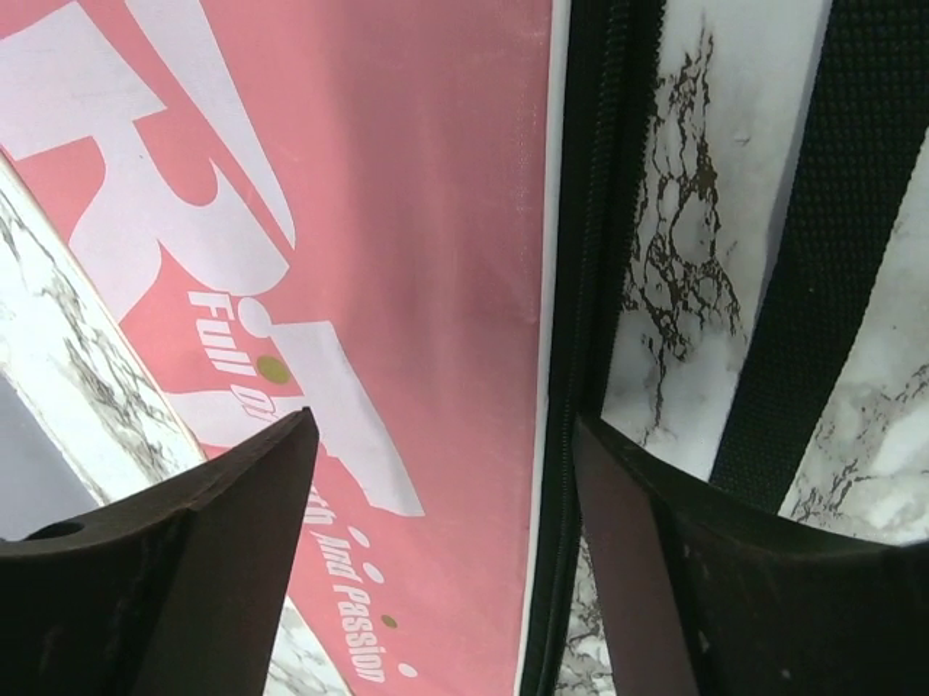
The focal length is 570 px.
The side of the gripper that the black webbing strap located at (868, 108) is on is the right.
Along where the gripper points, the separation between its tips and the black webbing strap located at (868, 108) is 0.5 inches.
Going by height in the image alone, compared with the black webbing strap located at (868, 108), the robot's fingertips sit lower.
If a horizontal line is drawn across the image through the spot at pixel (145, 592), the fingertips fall above it.
